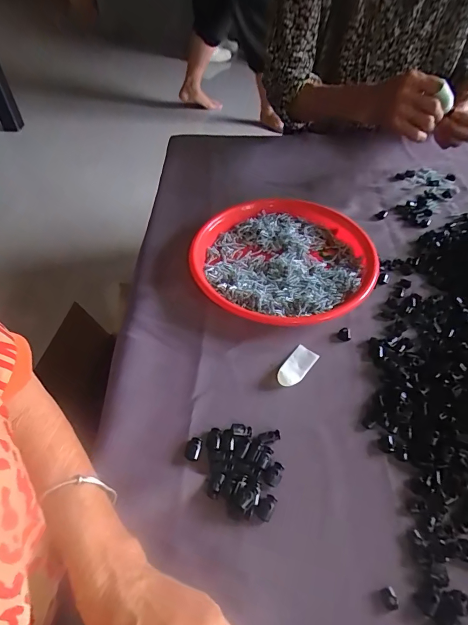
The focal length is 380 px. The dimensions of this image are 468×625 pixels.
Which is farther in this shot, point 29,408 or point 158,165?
point 158,165

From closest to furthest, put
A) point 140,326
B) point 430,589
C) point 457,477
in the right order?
point 430,589, point 457,477, point 140,326

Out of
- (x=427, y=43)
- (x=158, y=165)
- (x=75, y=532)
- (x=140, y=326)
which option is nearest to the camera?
(x=75, y=532)

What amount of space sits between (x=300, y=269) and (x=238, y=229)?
12.1cm

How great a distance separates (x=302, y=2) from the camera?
24.03 inches

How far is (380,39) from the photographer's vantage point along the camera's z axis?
63.4 centimetres

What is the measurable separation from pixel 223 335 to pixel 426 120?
1.297 feet

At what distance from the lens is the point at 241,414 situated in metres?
0.38

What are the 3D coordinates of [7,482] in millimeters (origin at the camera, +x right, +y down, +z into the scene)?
(-135, 101, 227)

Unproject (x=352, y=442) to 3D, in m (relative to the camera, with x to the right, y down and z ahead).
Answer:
(0.113, 0.125, 0.367)

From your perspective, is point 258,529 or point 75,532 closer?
point 75,532

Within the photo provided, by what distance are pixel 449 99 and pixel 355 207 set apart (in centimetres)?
17.7

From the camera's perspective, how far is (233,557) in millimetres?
306

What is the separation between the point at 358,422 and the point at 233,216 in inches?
13.06

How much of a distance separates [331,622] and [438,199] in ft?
1.91

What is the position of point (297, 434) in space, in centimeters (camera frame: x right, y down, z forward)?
(6.1, 11.7, 36.8)

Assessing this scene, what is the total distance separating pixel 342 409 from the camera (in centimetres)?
38.8

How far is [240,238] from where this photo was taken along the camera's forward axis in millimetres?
558

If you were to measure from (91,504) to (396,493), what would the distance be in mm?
252

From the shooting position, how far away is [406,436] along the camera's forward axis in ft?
1.19

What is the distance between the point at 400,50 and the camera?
652mm

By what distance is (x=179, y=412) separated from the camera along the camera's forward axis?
39.3 centimetres

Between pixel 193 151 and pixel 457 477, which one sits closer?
pixel 457 477
